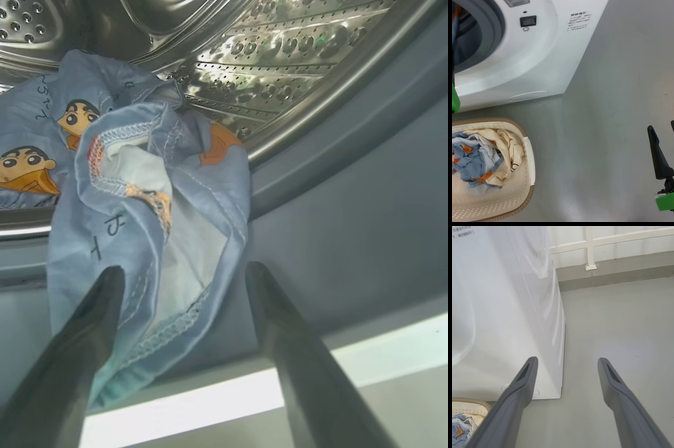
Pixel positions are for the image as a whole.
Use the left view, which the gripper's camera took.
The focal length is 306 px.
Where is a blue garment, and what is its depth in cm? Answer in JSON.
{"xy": [144, 205], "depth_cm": 10.9}
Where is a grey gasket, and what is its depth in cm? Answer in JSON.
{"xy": [418, 187], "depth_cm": 8.6}
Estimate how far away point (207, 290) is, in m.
0.106
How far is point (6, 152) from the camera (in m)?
0.225
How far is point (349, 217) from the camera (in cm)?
9.8
